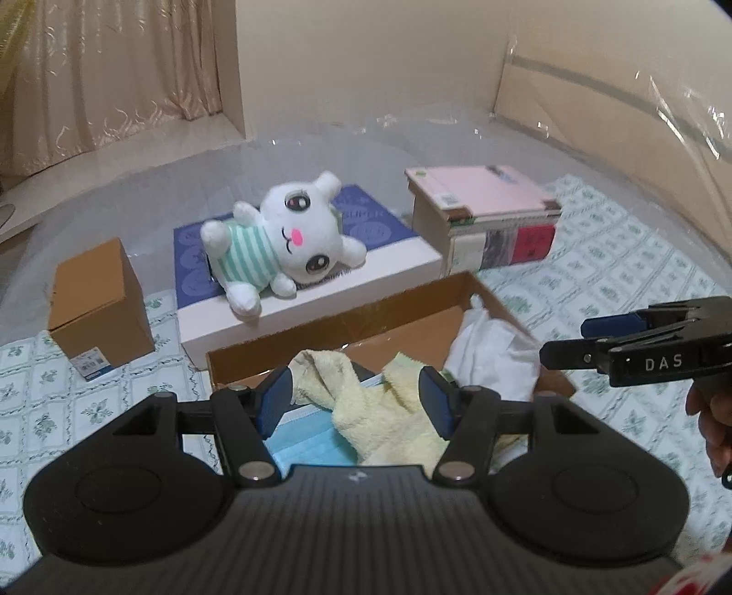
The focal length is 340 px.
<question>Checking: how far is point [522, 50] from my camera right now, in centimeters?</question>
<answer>Close to 117.8 centimeters.</answer>
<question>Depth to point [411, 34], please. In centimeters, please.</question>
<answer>Looks like 105.4 centimeters.</answer>
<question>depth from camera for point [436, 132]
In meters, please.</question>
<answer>Looks like 1.105 meters.</answer>
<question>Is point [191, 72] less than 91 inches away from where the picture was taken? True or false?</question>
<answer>True.</answer>
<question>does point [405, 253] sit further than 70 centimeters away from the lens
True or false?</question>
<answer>False.</answer>
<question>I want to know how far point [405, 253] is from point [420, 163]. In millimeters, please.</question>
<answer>It comes to 507 millimeters.</answer>
